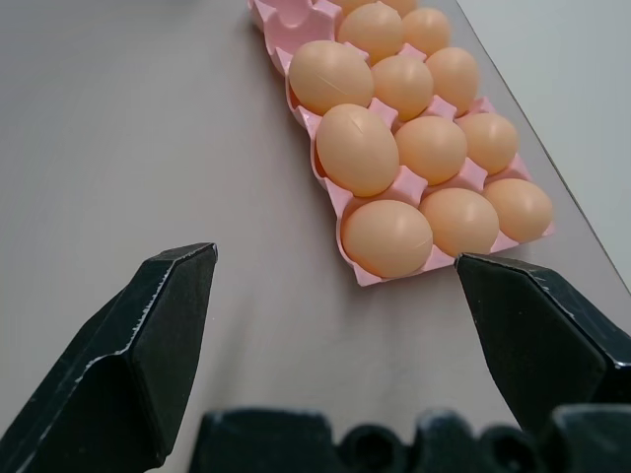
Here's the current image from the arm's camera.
### The point at (493, 358) — depth? Answer in a sentence.
From where the picture was taken, the point at (493, 358) is about 8.7 cm away.

### What distance is the point at (268, 306) from the camera at? Answer in a sentence.
The camera is separated from the point at (268, 306) by 18.9 cm.

### Tell me how far into the scene the point at (332, 197) sits, measured from the camera. Answer in a sentence.
From the viewpoint of this photo, the point at (332, 197) is 19.6 cm away.

### Looking at this photo, what's the depth of the point at (210, 274)? Answer in a sentence.
The distance between the camera and the point at (210, 274) comes out to 9.9 cm.

### i need the depth for the point at (405, 228)
Answer in a sentence.
Relative to the camera, the point at (405, 228) sits at a depth of 18.4 cm.

### So how far away from us is the point at (267, 102) in this picture? Answer in a sentence.
The estimated depth of the point at (267, 102) from the camera is 25.4 cm.

